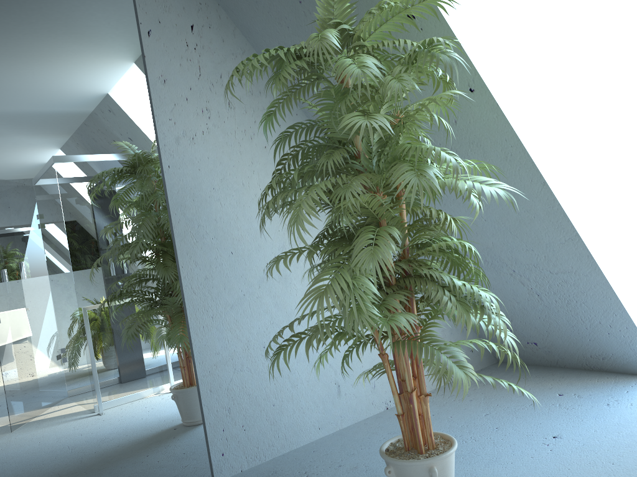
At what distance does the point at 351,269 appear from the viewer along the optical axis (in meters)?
1.72

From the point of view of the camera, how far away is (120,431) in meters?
2.43

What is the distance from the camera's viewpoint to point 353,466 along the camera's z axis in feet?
8.42

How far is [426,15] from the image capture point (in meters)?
2.29

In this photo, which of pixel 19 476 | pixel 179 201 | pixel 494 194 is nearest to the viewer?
pixel 494 194

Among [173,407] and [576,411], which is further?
[576,411]

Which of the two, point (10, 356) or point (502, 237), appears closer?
point (10, 356)

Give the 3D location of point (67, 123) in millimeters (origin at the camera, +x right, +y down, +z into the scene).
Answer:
(-1110, -507, 2439)

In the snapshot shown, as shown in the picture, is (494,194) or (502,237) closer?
(494,194)

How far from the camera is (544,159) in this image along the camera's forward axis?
8.43 feet

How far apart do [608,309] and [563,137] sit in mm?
975

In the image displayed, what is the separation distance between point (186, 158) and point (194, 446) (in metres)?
1.39

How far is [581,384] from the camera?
3.17 m

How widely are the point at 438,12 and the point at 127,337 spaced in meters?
1.94

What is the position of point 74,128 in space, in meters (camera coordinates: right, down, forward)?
(-1.08, -0.49, 2.46)

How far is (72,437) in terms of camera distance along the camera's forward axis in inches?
91.2

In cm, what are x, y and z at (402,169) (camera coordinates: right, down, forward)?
(25, -21, 165)

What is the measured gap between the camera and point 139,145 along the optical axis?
2616 millimetres

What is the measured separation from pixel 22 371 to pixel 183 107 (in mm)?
1400

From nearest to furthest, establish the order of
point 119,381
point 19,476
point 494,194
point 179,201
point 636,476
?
point 494,194 → point 636,476 → point 19,476 → point 119,381 → point 179,201

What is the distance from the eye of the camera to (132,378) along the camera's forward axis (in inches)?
97.8

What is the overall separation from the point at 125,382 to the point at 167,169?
1009mm

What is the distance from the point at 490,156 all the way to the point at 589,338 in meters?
1.35
